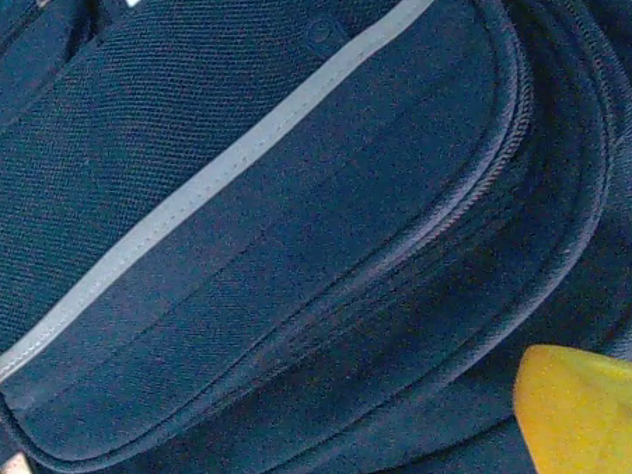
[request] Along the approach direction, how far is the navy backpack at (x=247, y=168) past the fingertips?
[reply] approx. 0.099 metres
